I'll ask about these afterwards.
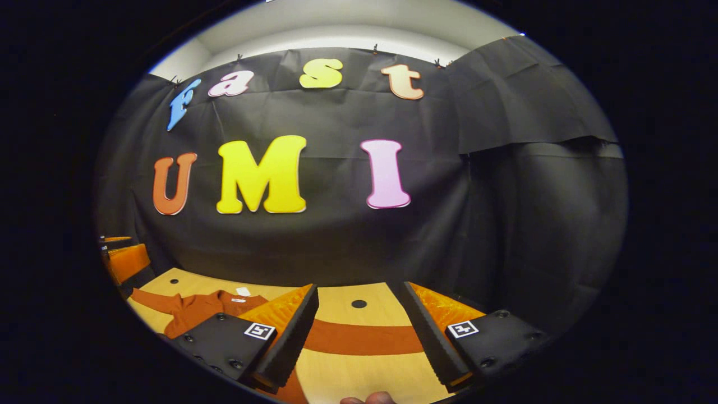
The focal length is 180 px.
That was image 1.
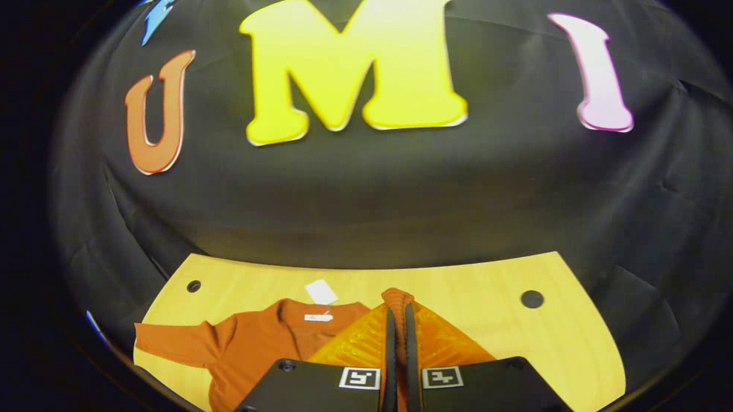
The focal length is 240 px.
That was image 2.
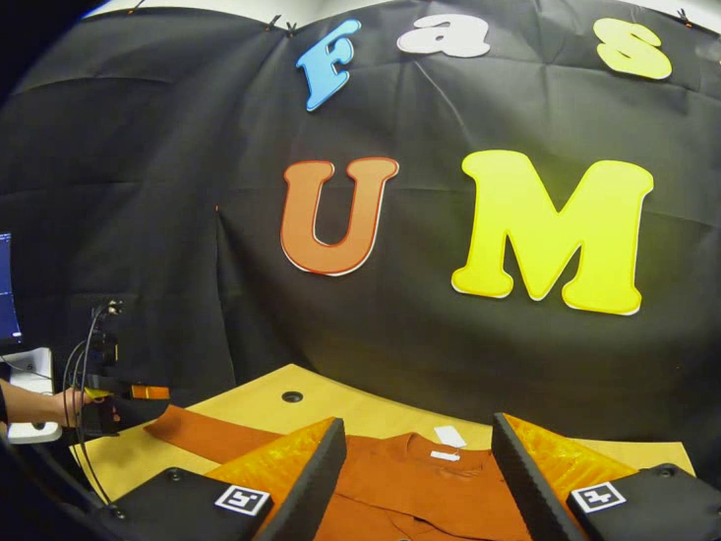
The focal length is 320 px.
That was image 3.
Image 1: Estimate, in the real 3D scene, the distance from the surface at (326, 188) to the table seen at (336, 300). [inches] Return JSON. {"value_in": 18.7}
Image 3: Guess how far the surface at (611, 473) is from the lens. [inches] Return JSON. {"value_in": 2.3}
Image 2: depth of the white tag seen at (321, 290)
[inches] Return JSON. {"value_in": 19.9}
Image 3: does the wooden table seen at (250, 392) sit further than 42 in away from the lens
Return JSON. {"value": false}
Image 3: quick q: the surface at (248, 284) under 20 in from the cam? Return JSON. {"value": false}
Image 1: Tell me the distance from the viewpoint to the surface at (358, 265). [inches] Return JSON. {"value_in": 27.5}
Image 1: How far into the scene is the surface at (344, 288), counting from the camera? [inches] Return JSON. {"value_in": 26.4}
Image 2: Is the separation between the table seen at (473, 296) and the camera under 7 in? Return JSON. {"value": false}
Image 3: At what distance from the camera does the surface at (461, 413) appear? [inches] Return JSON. {"value_in": 25.1}
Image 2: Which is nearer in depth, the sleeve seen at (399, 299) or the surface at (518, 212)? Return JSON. {"value": "sleeve seen at (399, 299)"}
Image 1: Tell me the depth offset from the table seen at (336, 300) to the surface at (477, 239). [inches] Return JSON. {"value_in": 5.5}
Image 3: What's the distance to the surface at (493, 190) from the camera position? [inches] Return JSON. {"value_in": 22.9}
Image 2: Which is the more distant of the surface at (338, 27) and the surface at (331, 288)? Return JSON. {"value": "surface at (331, 288)"}
